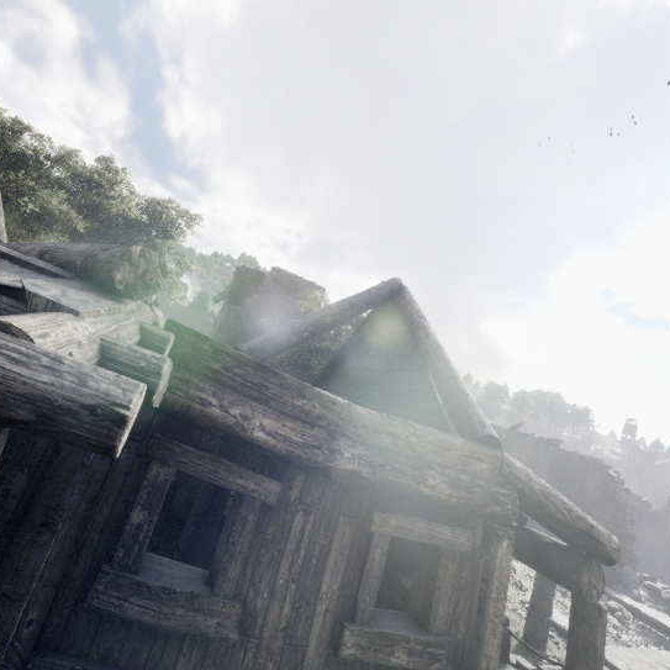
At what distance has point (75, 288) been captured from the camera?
9.60 ft

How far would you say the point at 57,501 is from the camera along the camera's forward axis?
11.0 ft

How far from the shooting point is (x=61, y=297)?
94.3 inches

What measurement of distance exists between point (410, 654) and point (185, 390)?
365 cm

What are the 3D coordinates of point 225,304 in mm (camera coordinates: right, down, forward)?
(-7976, -2231, 28830)

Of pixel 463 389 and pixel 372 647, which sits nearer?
pixel 372 647

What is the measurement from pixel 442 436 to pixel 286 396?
6.53 feet

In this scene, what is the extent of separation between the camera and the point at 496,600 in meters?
4.66

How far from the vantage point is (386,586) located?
603 cm

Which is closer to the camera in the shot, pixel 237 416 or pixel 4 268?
pixel 4 268

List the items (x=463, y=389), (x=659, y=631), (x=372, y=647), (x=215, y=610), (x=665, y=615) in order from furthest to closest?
(x=665, y=615), (x=659, y=631), (x=463, y=389), (x=372, y=647), (x=215, y=610)

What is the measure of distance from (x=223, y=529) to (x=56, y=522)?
4.94 ft

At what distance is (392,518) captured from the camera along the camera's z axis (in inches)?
171

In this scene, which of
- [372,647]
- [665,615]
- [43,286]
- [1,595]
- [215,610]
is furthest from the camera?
[665,615]

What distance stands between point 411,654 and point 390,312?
6.72m

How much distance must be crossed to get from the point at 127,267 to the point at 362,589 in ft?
12.8

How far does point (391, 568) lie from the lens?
6.12 m

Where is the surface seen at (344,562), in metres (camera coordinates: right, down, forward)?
(0.11, 2.41, 4.25)

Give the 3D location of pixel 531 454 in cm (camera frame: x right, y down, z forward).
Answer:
(1421, 867, 2861)

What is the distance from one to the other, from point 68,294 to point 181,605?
9.59 feet

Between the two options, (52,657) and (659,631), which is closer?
(52,657)

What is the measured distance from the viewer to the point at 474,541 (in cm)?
478

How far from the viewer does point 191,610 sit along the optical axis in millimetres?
3662
